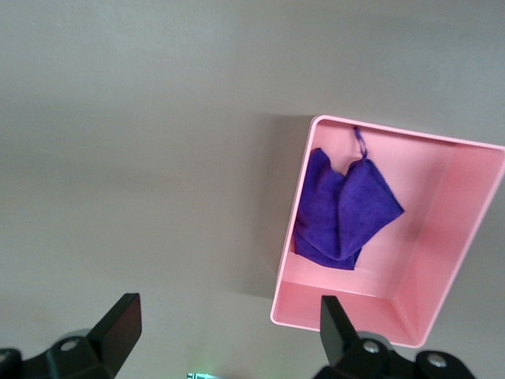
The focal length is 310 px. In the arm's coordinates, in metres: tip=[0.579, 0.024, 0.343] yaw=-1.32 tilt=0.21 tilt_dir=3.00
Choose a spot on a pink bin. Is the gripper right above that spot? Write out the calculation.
Pink bin: pixel (465, 236)
Spot straight below the gripper: (262, 161)
Offset right in the image ≈ 0.284 m
Offset up in the image ≈ -0.085 m
Image right, in the arm's axes = (cos(yaw), sin(yaw)) = (cos(-1.32), sin(-1.32)) = (0.248, -0.969)
Image up, in the arm's axes = (-sin(yaw), cos(yaw)) = (0.969, 0.248)
Move = offset right × image right + offset up × image up = 0.284 × (0.248, -0.969) + (-0.085) × (0.969, 0.248) = (-0.012, -0.296) m
Goal = tip + move = (0.579, 0.024) + (-0.012, -0.296) = (0.567, -0.272) m
Distance to move = √((-0.012)² + (-0.296)²) = 0.296 m
Lined up (within 0.02 m)? 0.296 ≥ 0.02, so no
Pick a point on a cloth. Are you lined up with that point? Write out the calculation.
Cloth: pixel (342, 209)
Spot straight below the gripper: (262, 161)
Offset right in the image ≈ 0.127 m
Offset up in the image ≈ -0.070 m
Image right, in the arm's axes = (cos(yaw), sin(yaw)) = (cos(-1.32), sin(-1.32)) = (0.248, -0.969)
Image up, in the arm's axes = (-sin(yaw), cos(yaw)) = (0.969, 0.248)
Move = offset right × image right + offset up × image up = 0.127 × (0.248, -0.969) + (-0.070) × (0.969, 0.248) = (-0.036, -0.140) m
Goal = tip + move = (0.579, 0.024) + (-0.036, -0.140) = (0.543, -0.116) m
Distance to move = √((-0.036)² + (-0.140)²) = 0.145 m
Lined up (within 0.02 m)? 0.145 ≥ 0.02, so no
